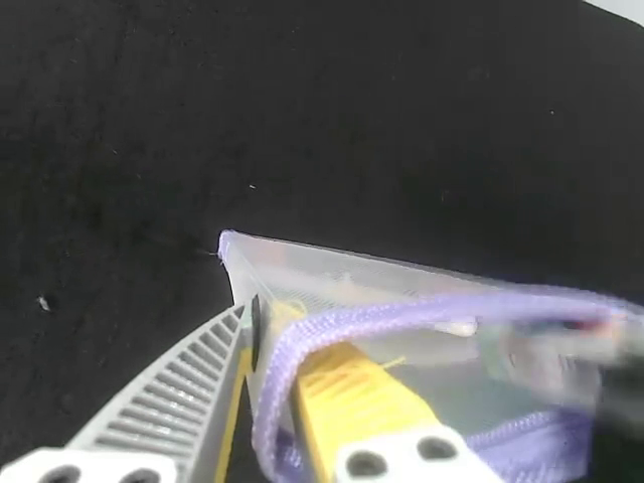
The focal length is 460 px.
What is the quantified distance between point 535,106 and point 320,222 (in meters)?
0.18

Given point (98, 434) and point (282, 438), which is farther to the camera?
point (282, 438)

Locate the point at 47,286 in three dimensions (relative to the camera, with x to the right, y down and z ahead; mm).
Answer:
(-151, 30, 264)

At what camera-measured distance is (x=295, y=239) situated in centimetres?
29.4

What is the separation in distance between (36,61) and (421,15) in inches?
9.93

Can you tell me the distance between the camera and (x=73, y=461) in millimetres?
70

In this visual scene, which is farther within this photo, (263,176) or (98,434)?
(263,176)

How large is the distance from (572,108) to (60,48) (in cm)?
35.2

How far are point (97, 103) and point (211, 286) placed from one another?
0.428 ft

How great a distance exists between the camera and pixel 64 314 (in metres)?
0.27

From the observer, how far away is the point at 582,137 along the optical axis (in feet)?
1.12

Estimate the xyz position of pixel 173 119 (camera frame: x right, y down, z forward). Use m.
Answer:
(-0.085, -0.072, 0.286)

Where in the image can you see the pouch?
(434, 308)

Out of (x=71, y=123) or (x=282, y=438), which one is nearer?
(x=282, y=438)

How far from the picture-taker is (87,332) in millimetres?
267

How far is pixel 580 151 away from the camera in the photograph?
341 mm

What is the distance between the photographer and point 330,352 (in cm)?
10.7

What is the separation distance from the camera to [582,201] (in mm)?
338
